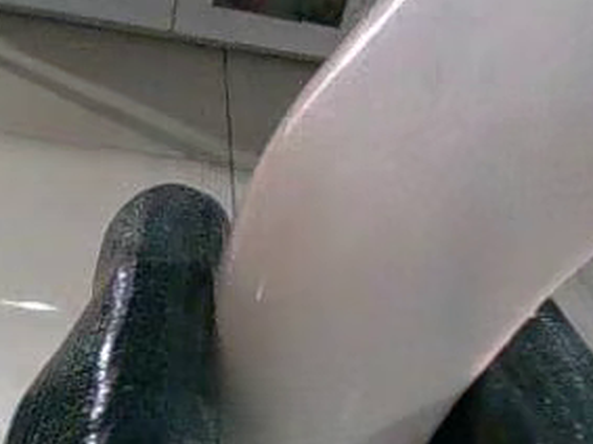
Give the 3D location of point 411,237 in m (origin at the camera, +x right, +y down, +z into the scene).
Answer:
(0.008, 0.001, 0.059)

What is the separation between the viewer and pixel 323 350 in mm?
63

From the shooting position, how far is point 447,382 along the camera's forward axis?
6.5 centimetres

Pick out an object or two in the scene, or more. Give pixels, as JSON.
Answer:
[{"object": "dustpan handle", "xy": [552, 122]}]

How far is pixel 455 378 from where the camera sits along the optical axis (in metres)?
0.06

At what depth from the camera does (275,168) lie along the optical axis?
0.07m

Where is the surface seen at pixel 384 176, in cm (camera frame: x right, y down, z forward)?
(0.6, -0.3, 5.8)

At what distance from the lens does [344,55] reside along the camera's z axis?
0.06 meters

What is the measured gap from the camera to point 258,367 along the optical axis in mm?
66

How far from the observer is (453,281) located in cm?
6.0

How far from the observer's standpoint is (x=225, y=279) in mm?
68
